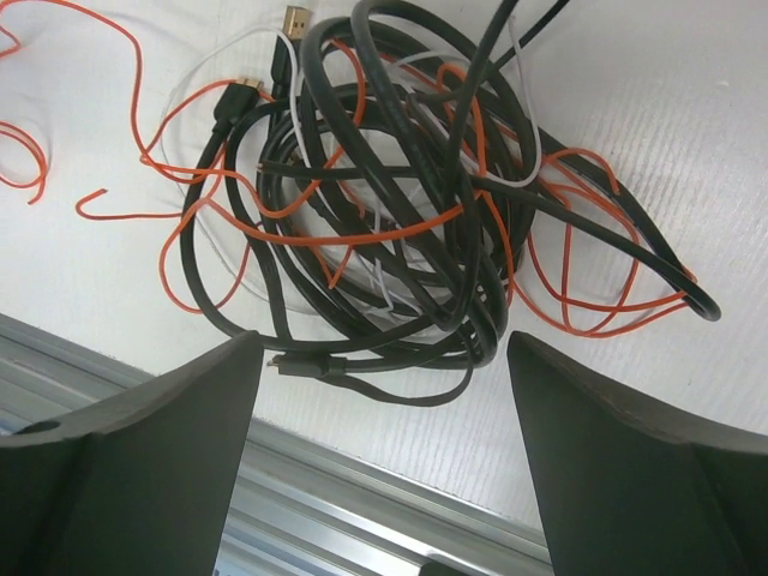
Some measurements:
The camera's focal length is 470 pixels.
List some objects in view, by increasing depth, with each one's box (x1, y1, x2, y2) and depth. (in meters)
orange wire: [437, 64, 515, 306], 0.182 m
orange wire: [298, 40, 366, 289], 0.197 m
orange wire: [528, 186, 638, 334], 0.202 m
black cable: [198, 0, 720, 407], 0.202 m
black USB cable: [270, 6, 312, 131], 0.203 m
black USB cable: [214, 78, 263, 133], 0.217 m

